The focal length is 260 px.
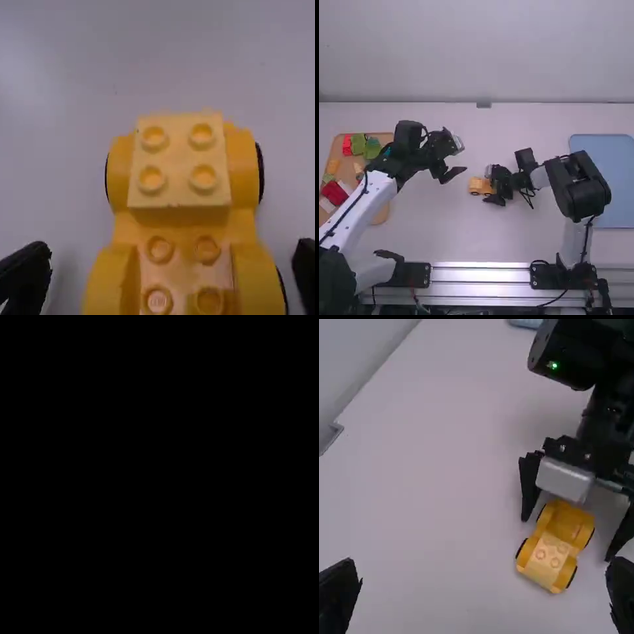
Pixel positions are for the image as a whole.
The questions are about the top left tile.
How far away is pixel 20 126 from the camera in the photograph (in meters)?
0.164

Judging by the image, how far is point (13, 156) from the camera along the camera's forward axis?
5.95 inches

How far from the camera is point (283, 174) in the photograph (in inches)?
4.64

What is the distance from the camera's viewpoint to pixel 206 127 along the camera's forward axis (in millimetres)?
91

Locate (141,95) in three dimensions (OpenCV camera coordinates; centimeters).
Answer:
(-1.0, -3.8, 16.1)

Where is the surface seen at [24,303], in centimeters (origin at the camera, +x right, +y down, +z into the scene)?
(-4.2, 4.7, 8.3)

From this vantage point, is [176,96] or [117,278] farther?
[176,96]

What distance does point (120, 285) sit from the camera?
6.8 cm

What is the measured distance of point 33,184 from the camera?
0.139m

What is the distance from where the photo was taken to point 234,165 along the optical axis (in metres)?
0.089

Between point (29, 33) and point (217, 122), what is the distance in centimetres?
20.5

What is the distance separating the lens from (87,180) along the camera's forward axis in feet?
0.440

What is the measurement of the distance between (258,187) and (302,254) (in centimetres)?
2.7

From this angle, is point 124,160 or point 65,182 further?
point 65,182

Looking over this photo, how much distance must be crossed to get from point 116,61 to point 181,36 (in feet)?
0.165

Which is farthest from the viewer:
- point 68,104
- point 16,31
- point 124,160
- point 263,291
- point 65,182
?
point 16,31

